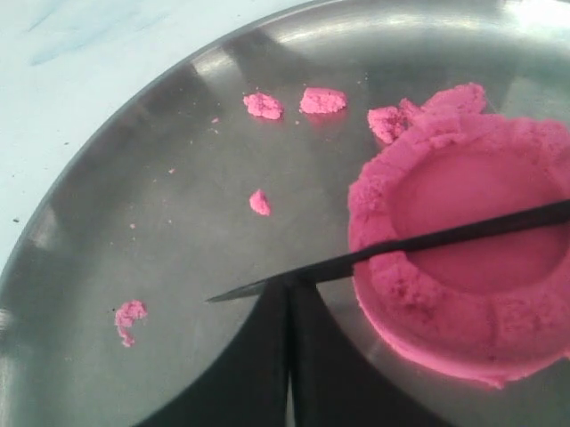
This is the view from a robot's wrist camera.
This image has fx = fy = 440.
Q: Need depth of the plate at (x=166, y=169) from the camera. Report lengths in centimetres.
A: Roughly 16.0 cm from the viewpoint.
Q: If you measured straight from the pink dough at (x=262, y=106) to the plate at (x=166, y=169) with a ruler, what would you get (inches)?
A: Around 1.7 in.
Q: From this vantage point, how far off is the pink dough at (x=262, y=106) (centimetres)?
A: Roughly 16.4 cm from the viewpoint.
